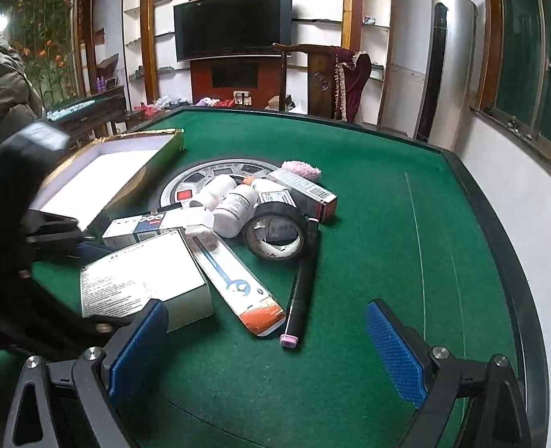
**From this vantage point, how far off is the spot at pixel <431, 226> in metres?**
0.293 metres

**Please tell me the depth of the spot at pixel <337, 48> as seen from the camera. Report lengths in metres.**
0.957 metres

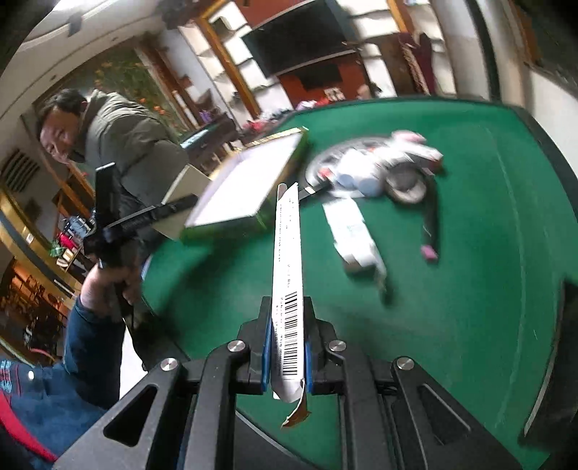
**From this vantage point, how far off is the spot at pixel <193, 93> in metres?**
2.747 metres

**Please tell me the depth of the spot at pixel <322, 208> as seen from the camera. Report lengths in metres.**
0.312 metres

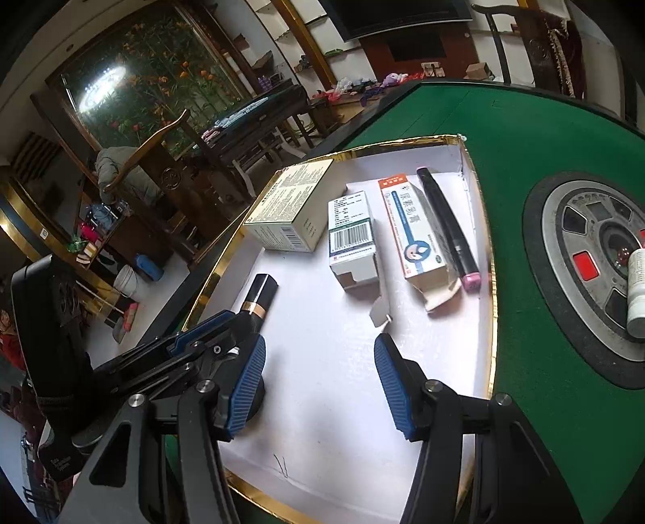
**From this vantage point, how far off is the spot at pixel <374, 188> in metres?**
0.254 metres

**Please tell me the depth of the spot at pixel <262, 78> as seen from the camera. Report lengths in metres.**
2.374 metres

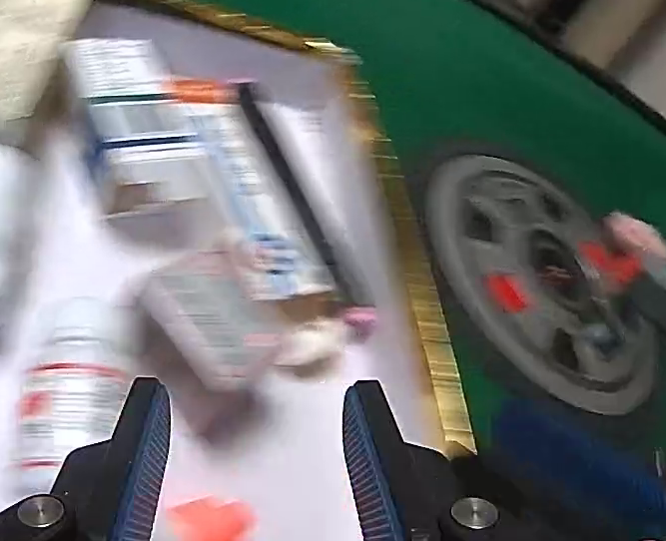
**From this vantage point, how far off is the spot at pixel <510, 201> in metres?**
0.394 metres

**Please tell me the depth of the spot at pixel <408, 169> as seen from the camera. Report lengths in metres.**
0.359 metres

